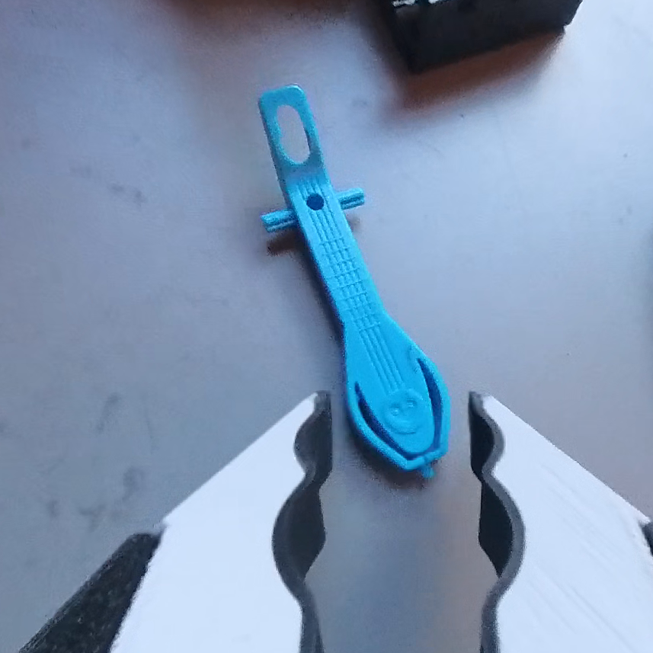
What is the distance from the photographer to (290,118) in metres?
0.189

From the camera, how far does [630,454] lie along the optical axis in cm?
16.0

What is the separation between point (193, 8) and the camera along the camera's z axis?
0.663ft

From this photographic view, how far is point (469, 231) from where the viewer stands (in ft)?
0.600

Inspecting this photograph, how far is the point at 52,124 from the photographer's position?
186 mm

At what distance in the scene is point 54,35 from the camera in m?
0.196

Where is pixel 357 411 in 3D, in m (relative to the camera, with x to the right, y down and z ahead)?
(0.009, 0.023, 0.154)

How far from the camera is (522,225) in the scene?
0.605ft

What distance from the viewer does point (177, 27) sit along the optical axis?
19.9cm

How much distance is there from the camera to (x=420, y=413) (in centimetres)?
15.4
